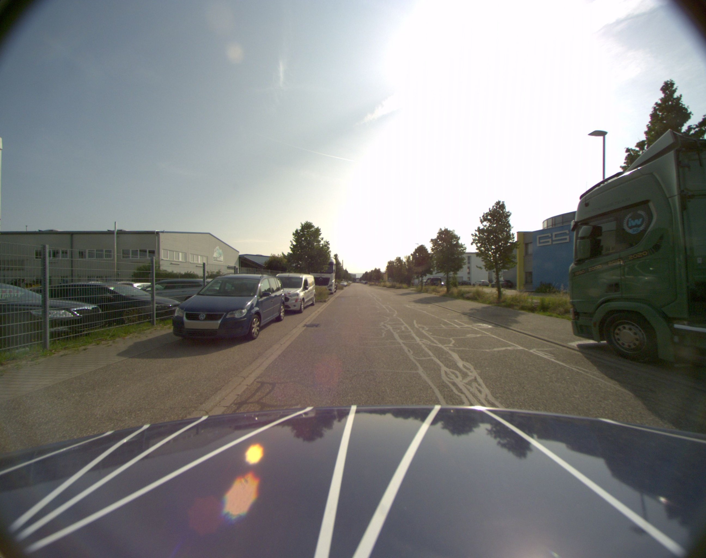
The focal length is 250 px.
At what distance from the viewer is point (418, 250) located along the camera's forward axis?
29532mm

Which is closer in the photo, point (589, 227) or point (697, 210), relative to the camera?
point (697, 210)

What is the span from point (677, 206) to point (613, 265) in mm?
1242

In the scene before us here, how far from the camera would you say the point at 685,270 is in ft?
12.3

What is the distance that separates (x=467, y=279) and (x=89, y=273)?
7788 cm

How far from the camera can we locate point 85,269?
95.0 ft

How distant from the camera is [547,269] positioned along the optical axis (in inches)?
1042

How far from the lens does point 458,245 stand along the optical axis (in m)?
20.9

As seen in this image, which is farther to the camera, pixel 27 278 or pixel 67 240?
pixel 67 240

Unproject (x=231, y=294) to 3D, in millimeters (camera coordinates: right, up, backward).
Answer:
(-3783, -402, -7659)

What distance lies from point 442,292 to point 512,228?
9493mm

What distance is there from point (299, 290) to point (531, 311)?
33.7ft

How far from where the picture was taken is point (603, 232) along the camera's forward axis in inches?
197

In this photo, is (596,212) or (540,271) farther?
(540,271)

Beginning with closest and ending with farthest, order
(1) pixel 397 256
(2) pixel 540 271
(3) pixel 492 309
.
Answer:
(3) pixel 492 309
(2) pixel 540 271
(1) pixel 397 256

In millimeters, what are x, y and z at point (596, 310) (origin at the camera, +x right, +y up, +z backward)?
(5000, -591, -5112)

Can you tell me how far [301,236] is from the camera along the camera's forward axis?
17497 mm

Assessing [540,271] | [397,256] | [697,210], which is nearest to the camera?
[697,210]

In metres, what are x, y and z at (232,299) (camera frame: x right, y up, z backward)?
(-3.77, -0.54, -7.63)

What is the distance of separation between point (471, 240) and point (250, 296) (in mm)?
13352

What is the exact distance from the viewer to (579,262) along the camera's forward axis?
5351 mm

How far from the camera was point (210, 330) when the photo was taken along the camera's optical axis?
5.30 meters

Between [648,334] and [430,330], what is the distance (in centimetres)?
465
